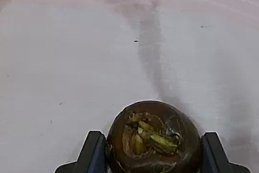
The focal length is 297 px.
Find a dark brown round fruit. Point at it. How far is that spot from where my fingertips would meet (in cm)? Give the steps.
Where the fingertips would meet: at (154, 148), depth ≈ 12.9 cm
Dark brown round fruit: at (148, 167), depth ≈ 10.0 cm
Forward = object depth - fingertip depth = 10.0 - 12.9 = -2.9 cm
Right of the fingertips ≈ -0.2 cm
Down from the fingertips ≈ -0.1 cm
Distance = √(forward² + right² + down²) = √((-2.9)² + (-0.2)² + (-0.1)²) = 2.9 cm
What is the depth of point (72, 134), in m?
0.13
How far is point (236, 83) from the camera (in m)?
0.15
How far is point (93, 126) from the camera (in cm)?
13.2
